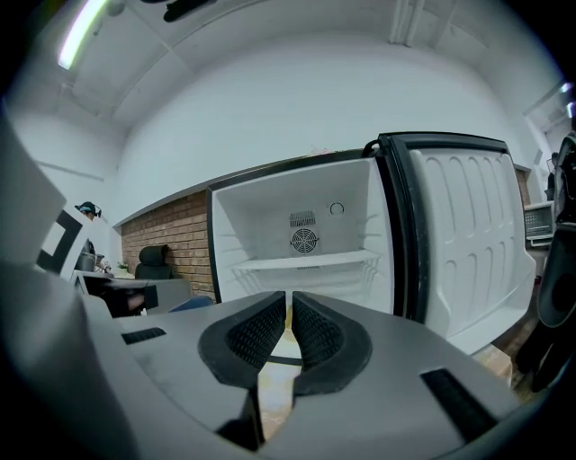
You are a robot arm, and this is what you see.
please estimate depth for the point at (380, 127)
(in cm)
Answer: 45.6 cm
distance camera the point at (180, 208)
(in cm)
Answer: 90.3 cm
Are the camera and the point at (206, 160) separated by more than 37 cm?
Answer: yes
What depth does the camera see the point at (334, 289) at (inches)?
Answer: 17.2 in
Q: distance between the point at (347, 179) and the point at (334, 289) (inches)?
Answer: 14.2 in
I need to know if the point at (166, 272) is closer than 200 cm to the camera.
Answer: yes
